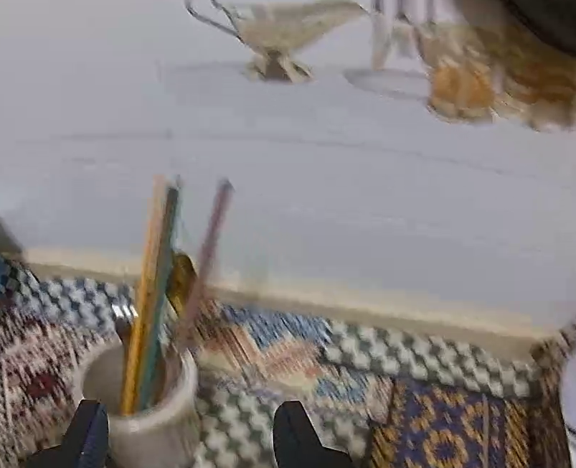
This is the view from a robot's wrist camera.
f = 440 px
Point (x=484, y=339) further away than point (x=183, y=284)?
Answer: Yes
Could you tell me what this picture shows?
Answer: A white holder filled with colorful sticks and some metal cutlery stands on a patterned surface against a pale wall, with dark gripper tips at the bottom edge.
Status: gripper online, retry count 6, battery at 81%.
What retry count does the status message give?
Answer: 6 retries
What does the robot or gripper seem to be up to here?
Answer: It may be reaching toward the utensils or their holder.
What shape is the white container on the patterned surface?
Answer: Round and cylindrical, open at the top
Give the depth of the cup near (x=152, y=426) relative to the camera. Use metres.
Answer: 0.256 meters
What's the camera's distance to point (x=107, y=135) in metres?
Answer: 0.381 meters
